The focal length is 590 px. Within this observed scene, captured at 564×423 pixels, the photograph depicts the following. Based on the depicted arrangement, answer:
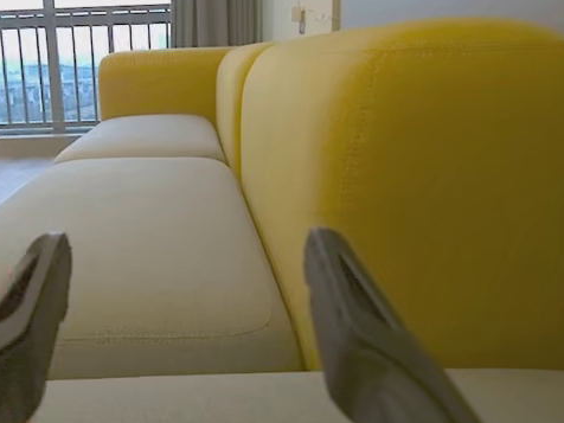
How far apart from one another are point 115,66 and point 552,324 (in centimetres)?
224.0

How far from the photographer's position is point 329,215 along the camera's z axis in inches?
23.59

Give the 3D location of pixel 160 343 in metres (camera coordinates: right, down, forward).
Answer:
(-0.138, 0.150, 0.680)

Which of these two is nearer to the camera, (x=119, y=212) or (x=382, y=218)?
(x=382, y=218)

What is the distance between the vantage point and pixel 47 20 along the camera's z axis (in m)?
3.191

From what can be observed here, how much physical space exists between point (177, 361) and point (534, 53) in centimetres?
47.5

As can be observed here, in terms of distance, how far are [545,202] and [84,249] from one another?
607 mm

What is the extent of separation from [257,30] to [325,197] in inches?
107.44

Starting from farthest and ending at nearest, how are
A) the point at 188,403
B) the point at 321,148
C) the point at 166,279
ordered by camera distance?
the point at 166,279 → the point at 321,148 → the point at 188,403

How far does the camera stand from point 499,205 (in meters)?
0.569

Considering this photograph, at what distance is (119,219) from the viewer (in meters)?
0.995

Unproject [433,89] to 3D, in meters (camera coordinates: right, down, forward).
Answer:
(0.133, -0.110, 0.546)

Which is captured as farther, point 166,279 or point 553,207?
point 166,279

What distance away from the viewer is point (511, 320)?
607mm

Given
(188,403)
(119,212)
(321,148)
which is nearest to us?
(188,403)

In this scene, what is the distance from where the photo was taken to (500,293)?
0.597m

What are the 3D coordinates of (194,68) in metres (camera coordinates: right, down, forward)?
(-0.363, -0.609, 2.444)

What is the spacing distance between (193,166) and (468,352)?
90.9 cm

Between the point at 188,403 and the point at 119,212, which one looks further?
the point at 119,212

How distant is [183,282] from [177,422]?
32.2 cm

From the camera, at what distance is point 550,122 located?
549mm

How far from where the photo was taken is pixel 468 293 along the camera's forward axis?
59.8 cm

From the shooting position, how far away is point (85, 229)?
956mm
